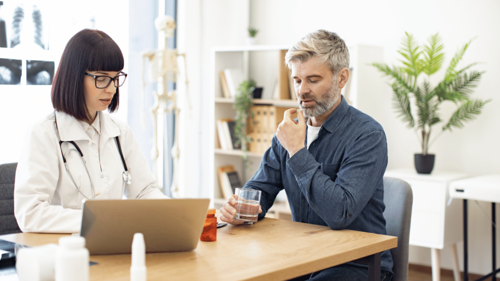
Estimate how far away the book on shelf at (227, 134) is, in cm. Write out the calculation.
Opposite edges: (224, 119), (231, 149)
Real size ~ 28.1 cm
Size in pixels = sqrt((231 - 224)**2 + (149 - 119)**2) = 31 px
Focal length ~ 460 px
Depth = focal length * real size / size in pixels = 460 * 28.1 / 31 = 417.0 cm
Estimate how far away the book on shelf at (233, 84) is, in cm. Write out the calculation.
Opposite edges: (225, 68), (233, 97)
Real size ~ 26.9 cm
Size in pixels = sqrt((233 - 225)**2 + (97 - 68)**2) = 30 px
Depth = focal length * real size / size in pixels = 460 * 26.9 / 30 = 412.5 cm
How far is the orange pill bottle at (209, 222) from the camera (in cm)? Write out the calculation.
Opposite edges: (209, 208), (208, 241)
Real size ~ 9.8 cm
Size in pixels = sqrt((209 - 208)**2 + (241 - 208)**2) = 33 px
Depth = focal length * real size / size in pixels = 460 * 9.8 / 33 = 136.6 cm
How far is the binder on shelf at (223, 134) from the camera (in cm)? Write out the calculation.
Opposite edges: (219, 119), (226, 149)
Real size ~ 27.9 cm
Size in pixels = sqrt((226 - 219)**2 + (149 - 119)**2) = 31 px
Depth = focal length * real size / size in pixels = 460 * 27.9 / 31 = 414.0 cm
